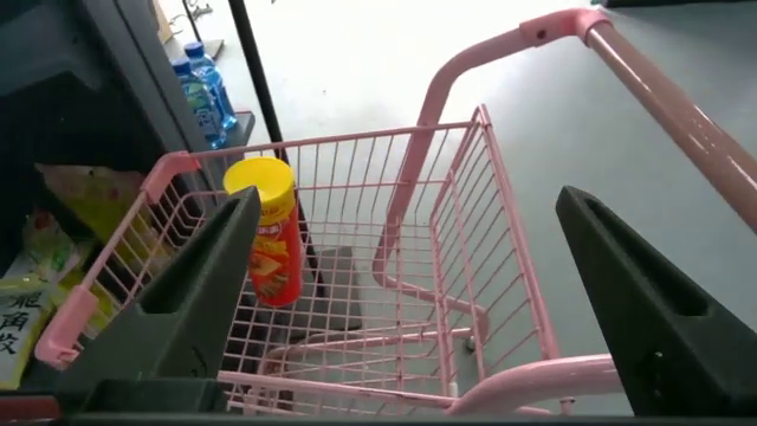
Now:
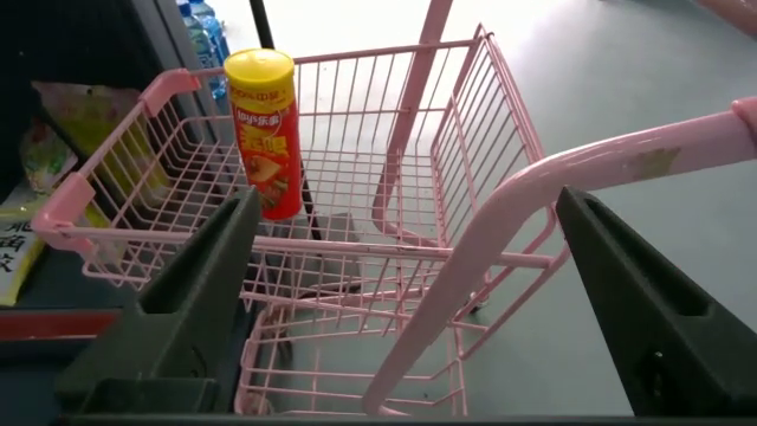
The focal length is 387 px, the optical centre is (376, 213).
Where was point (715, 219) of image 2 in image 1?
[713, 251]
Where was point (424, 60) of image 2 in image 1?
[422, 140]
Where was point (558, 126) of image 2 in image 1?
[558, 151]
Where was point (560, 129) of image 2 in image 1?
[559, 155]
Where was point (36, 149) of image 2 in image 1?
[39, 237]
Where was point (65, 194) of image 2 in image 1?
[68, 313]
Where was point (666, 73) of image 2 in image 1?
hidden
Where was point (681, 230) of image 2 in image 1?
[680, 262]
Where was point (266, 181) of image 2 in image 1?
[267, 275]
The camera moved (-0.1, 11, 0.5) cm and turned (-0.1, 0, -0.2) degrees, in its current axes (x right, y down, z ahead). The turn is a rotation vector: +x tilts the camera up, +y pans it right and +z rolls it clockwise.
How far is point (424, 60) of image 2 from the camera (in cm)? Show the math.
Match in image 1: (422, 140)
Lens distortion: small
With the camera's turn undone = (422, 140) rotated by (0.1, 0, 0.2) degrees = (422, 139)
Disparity in y = 139 - 60 = 79 px
Pixels from centre = 139 - 213 = -74 px
Depth = (focal length * move down - pixels from centre * move ahead) / disparity = (387 * 11 - (-74) * 0.5) / 79 = (4257 - (-37)) / 79 = 4294 / 79 = 54.4 cm
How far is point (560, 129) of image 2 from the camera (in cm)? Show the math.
Match in image 1: (559, 155)
Lens distortion: small
With the camera's turn undone = (559, 155) rotated by (0.1, 0, 0.2) degrees = (559, 155)
Disparity in y = 155 - 129 = 26 px
Pixels from centre = 155 - 213 = -58 px
Depth = (focal length * move down - pixels from centre * move ahead) / disparity = (387 * 11 - (-58) * 0.5) / 26 = (4257 - (-29)) / 26 = 4286 / 26 = 164.8 cm
